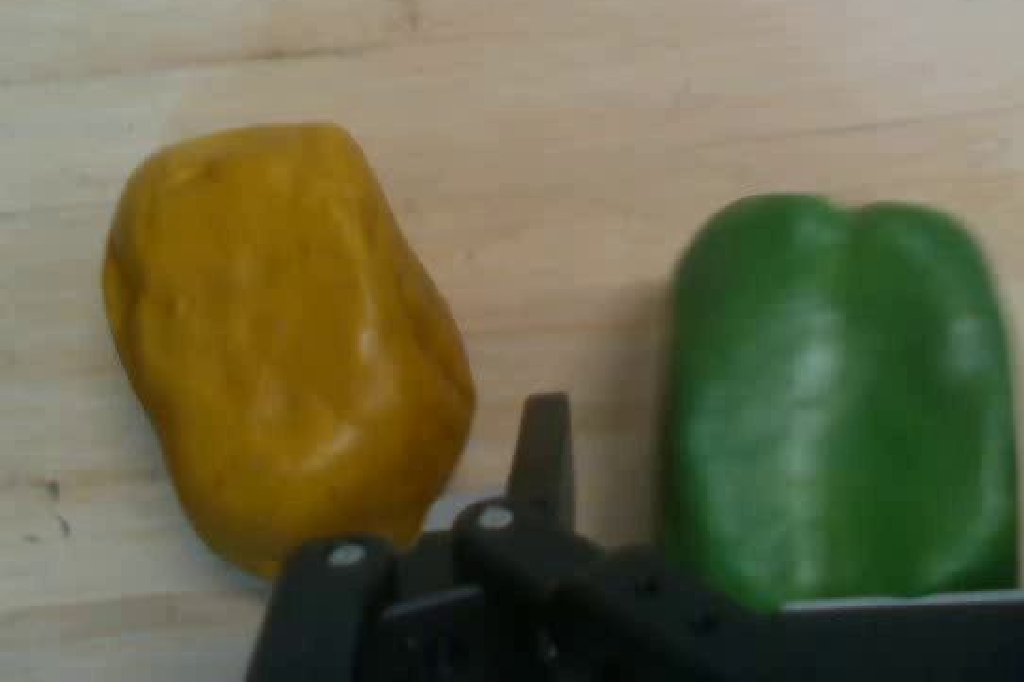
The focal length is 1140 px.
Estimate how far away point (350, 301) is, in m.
0.208
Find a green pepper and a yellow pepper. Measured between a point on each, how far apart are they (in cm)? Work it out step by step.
Green pepper: pixel (841, 399), depth ≈ 19.3 cm
Yellow pepper: pixel (286, 333), depth ≈ 20.6 cm
Offset in the image plane ≈ 9.8 cm
Depth offset = 20.6 - 19.3 = 1.3 cm
Straight-line distance = sqrt(offset in the image plane^2 + depth offset^2) = sqrt(9.8^2 + 1.3^2) = 9.9 cm
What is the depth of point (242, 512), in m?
0.199
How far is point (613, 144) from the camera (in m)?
0.264
